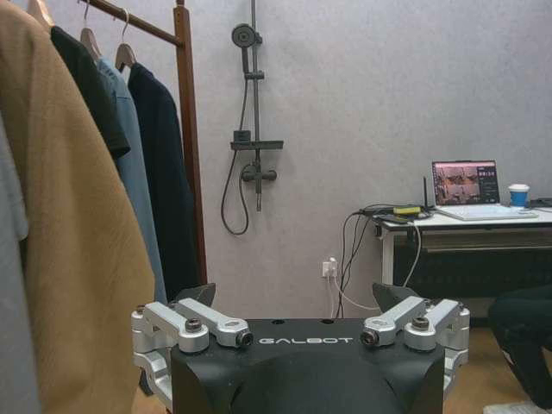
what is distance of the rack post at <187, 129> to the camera 105.4 centimeters
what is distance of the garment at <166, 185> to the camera 71.2 centimeters
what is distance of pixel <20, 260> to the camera 38.9 centimeters
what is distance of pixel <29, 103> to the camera 42.4 centimeters
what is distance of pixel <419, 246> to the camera 136.9 centimeters
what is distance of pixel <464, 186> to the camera 169.8 centimeters
